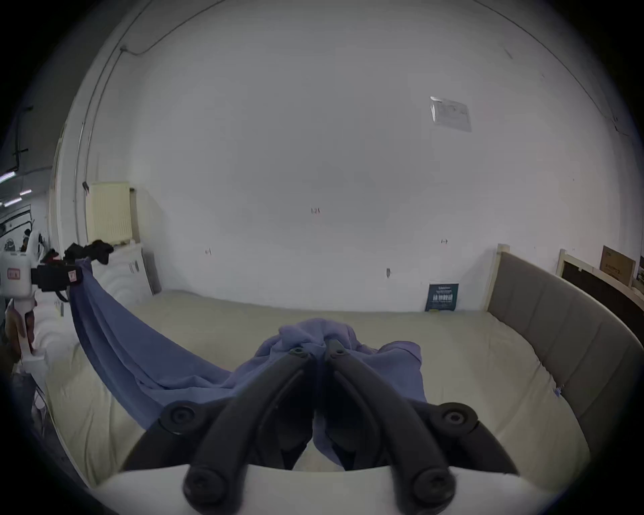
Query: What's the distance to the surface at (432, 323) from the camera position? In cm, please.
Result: 71.8
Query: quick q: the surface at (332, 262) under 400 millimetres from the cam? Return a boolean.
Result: False
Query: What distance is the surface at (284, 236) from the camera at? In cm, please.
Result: 88.4
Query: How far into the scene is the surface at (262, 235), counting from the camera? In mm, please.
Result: 899
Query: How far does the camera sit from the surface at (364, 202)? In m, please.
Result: 0.793
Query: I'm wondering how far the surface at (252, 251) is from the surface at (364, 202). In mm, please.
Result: 594
